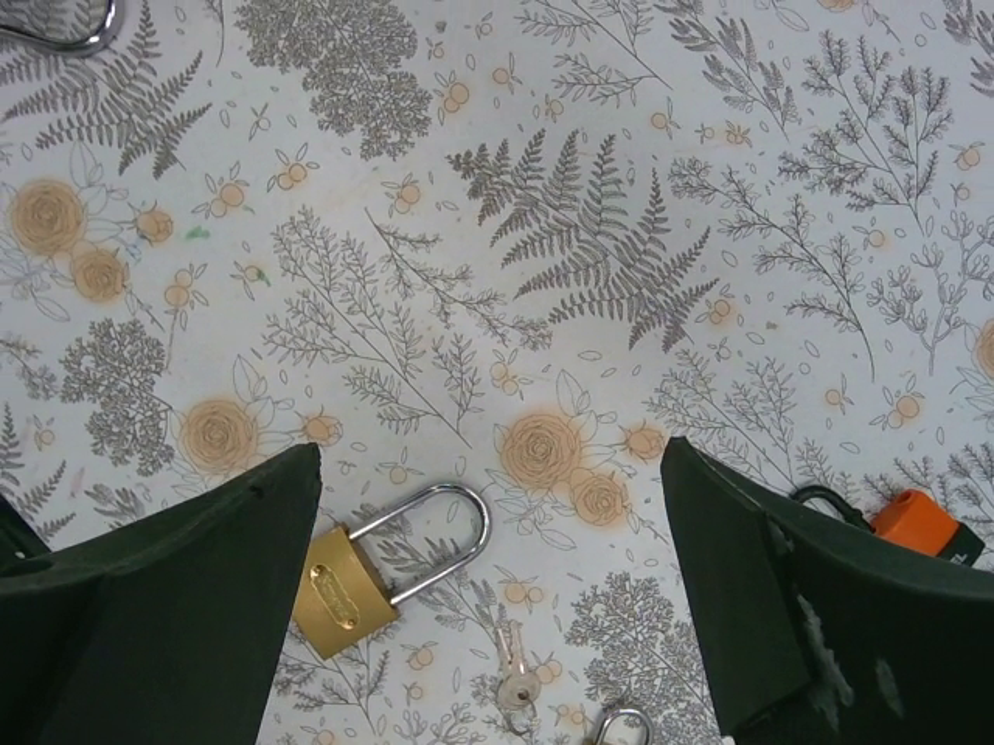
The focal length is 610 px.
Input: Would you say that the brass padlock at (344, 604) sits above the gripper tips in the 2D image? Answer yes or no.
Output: no
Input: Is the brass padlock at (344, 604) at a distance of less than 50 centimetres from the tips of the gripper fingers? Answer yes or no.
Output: yes
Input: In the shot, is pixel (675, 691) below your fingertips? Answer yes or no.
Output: yes
